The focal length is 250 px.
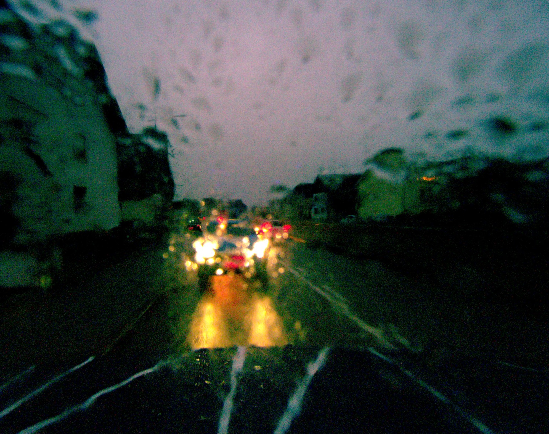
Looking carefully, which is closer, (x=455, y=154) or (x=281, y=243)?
(x=281, y=243)

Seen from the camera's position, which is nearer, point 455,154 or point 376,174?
point 455,154

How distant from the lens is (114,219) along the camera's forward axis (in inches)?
615

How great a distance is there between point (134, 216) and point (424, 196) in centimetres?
3490

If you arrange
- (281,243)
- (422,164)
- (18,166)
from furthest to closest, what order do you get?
(422,164) > (281,243) > (18,166)

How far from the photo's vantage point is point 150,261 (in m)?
9.12

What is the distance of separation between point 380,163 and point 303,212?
99.5ft

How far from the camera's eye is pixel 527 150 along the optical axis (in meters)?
26.7

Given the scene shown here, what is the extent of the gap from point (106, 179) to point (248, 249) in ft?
43.2

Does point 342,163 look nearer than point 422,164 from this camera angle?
No

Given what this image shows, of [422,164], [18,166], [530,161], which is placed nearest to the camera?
[18,166]

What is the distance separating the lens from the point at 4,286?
399 cm

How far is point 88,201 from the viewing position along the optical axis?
1271 centimetres

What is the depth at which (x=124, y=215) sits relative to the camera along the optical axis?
76.6ft

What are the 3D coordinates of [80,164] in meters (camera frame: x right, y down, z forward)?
(-10.15, -2.73, 12.02)

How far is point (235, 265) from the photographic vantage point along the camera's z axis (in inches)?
242

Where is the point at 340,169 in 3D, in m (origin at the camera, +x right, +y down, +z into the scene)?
(13.95, -10.25, 56.76)

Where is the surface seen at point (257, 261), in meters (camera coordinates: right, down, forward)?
(-0.42, 1.09, 6.09)

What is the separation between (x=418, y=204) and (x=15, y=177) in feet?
124

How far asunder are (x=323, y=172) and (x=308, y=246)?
46.3m

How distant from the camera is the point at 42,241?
7.62 metres

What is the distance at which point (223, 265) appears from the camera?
5.81m

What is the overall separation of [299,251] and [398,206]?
2819 centimetres
